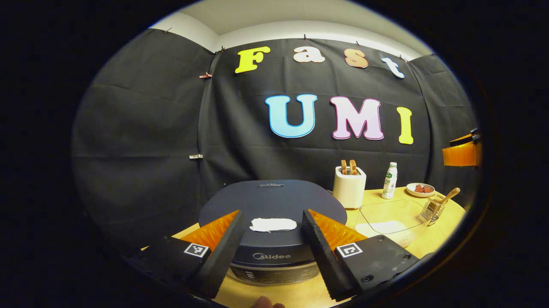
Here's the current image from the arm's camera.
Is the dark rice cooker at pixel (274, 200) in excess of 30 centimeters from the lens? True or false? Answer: False.
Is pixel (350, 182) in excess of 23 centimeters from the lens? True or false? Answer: True.
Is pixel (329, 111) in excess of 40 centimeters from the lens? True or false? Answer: True.
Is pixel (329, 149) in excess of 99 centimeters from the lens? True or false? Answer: False.
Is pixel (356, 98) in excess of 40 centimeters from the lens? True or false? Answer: True.
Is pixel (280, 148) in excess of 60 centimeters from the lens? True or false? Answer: True.
